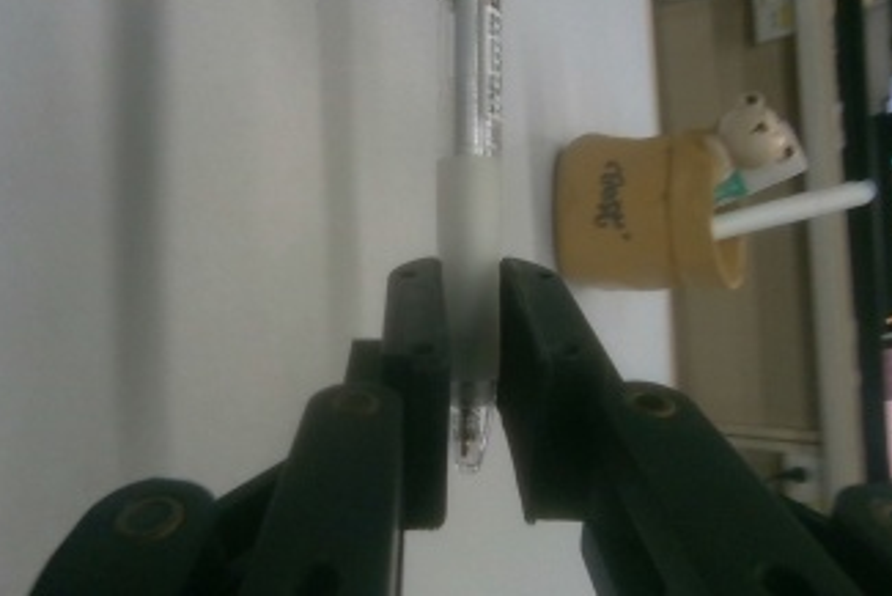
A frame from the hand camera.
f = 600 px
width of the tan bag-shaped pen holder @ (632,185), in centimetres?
7.1 centimetres

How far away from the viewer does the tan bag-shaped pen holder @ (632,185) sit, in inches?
10.9 inches

